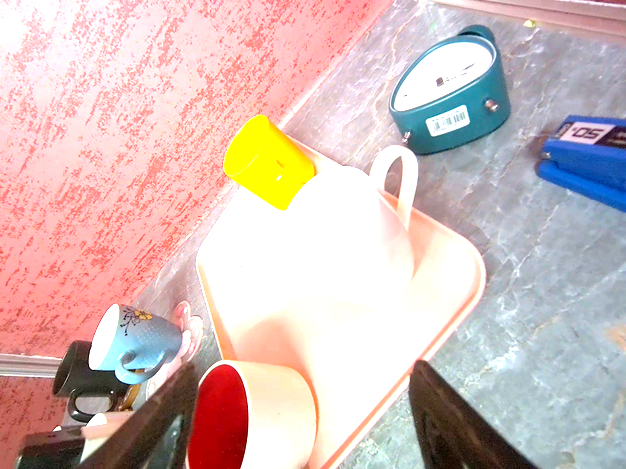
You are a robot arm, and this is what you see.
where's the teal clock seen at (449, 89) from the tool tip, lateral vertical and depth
That's 12.6 centimeters right, 8.5 centimeters up and 17.9 centimeters forward.
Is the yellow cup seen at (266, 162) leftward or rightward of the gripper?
Hmm, left.
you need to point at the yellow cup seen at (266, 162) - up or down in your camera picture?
Go up to aim at the yellow cup seen at (266, 162).
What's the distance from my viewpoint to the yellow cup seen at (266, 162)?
29.9 centimeters.
